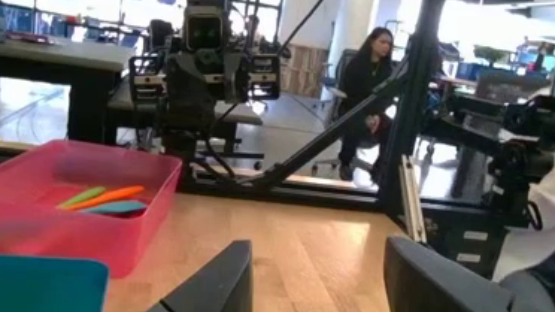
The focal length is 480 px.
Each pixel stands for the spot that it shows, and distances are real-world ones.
Distance, point [212, 85] to point [533, 205]?
Answer:
665 mm.
Work out whether point [93, 269] or point [184, 173] is the more distant one.
Answer:
Point [184, 173].
Point [212, 85] or point [533, 205]: which one is nearer the camera?
Answer:
Point [212, 85].
What is the direct line distance between point [184, 173] and point [284, 306]?
Answer:
352 mm.
What's the camera depth reading for point [284, 306]?
Answer:
481 mm.
I'd like the distance from the camera to point [267, 284].
Answer:
520 mm.
I'd like the distance from the camera to point [36, 223].
Answer:
480 mm.
